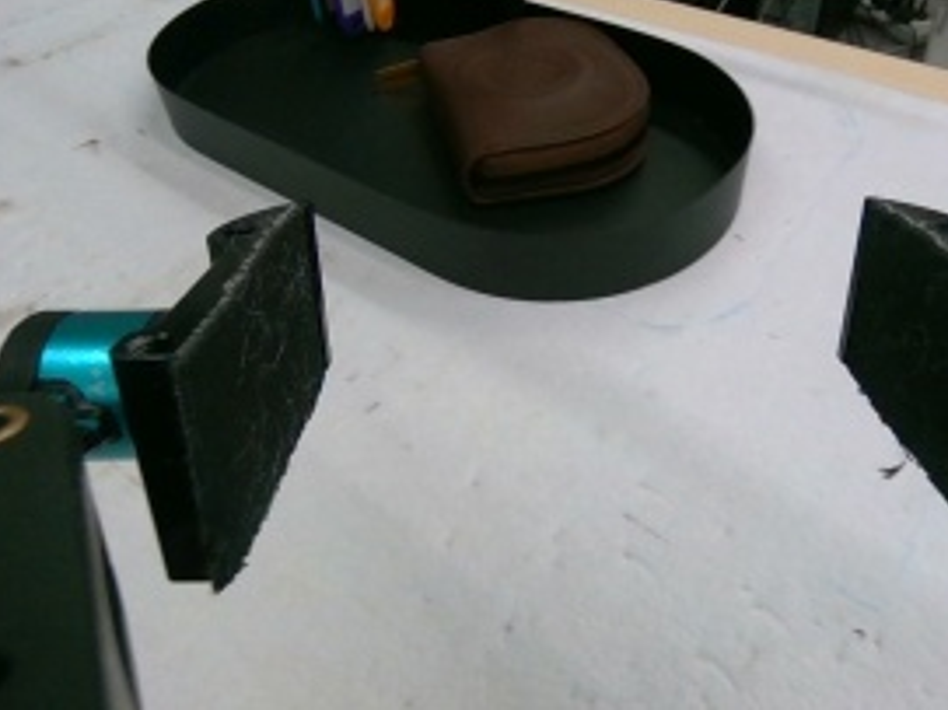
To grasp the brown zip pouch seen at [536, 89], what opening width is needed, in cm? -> 8.3 centimeters, roughly.
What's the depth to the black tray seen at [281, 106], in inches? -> Somewhere near 14.6 inches.
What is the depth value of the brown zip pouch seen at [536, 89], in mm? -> Roughly 311 millimeters from the viewpoint.
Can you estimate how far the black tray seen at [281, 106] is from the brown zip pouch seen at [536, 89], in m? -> ~0.138 meters
